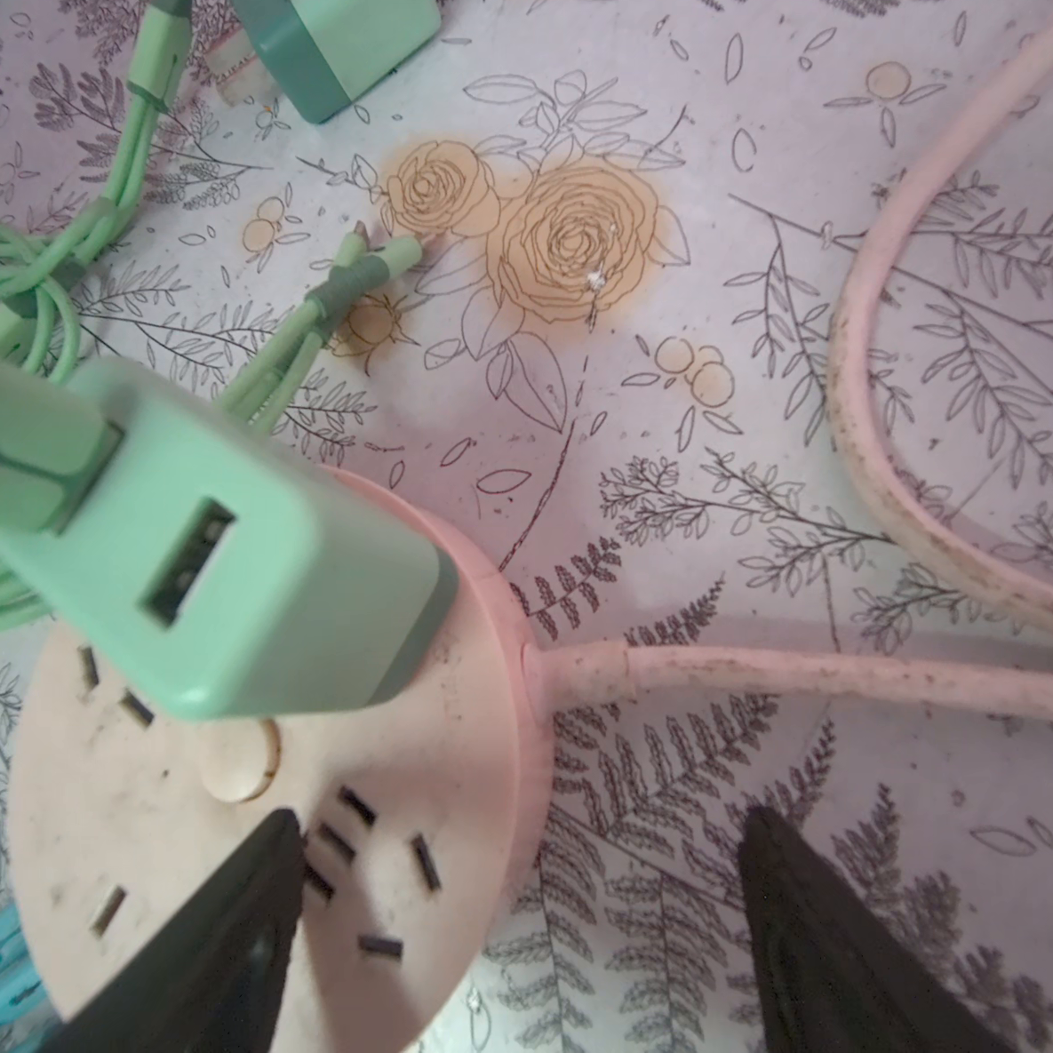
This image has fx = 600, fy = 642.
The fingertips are 2.6 centimetres off the table.
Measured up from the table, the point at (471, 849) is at 3.3 centimetres.
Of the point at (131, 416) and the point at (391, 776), the point at (391, 776) is lower.
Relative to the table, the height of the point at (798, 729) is 0.0 centimetres.
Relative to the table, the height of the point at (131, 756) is 3.5 centimetres.
